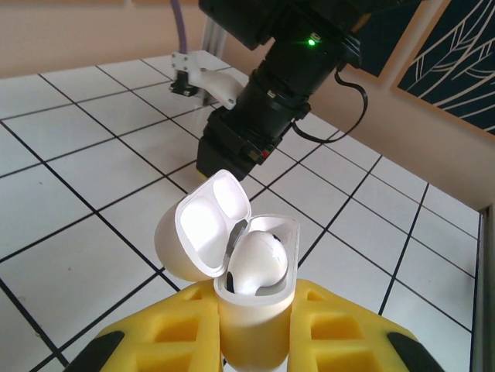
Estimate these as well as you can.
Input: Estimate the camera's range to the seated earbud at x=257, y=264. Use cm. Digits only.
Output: 7.7
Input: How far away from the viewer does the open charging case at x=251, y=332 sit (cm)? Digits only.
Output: 7.3
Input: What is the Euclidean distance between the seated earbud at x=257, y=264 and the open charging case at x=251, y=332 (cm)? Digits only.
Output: 1.6
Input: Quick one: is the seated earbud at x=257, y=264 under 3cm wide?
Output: Yes
